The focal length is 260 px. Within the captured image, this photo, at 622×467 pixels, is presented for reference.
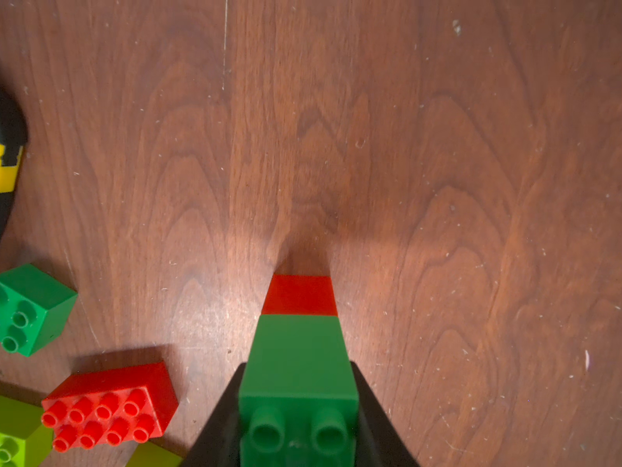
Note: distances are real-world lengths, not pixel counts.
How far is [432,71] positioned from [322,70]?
5.2 centimetres

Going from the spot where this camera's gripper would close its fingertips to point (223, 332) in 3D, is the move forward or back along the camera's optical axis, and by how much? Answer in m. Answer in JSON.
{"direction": "forward", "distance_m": 0.055}

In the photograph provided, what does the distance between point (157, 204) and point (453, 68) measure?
0.521 ft

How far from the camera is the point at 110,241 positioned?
5.37 inches

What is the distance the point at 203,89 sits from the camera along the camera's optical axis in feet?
0.400

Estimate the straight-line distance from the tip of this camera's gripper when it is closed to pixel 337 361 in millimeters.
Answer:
26

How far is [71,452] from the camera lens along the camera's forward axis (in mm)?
170

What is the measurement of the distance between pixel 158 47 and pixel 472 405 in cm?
25.2

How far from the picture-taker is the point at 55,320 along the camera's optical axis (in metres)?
0.136

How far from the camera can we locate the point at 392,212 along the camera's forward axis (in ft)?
0.456

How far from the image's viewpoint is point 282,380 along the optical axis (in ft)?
0.227

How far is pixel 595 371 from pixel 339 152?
19.4 centimetres

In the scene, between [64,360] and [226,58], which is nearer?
[226,58]

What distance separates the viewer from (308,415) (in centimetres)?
6.6

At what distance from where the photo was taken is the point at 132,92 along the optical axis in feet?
0.396

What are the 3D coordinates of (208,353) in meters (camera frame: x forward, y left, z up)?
(0.154, 0.061, -0.066)

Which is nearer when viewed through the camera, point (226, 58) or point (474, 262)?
point (226, 58)

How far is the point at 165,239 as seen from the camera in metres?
0.137

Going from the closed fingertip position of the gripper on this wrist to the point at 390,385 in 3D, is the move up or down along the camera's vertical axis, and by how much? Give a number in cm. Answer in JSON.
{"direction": "down", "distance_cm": 3.7}

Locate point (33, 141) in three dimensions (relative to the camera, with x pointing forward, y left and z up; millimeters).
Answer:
(123, 140, 43)

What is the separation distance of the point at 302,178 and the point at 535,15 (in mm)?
125

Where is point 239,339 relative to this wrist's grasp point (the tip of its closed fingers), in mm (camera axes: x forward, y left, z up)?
(56, 38, -9)

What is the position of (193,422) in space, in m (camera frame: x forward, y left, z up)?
(0.165, 0.075, -0.112)

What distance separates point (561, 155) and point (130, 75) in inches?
8.43
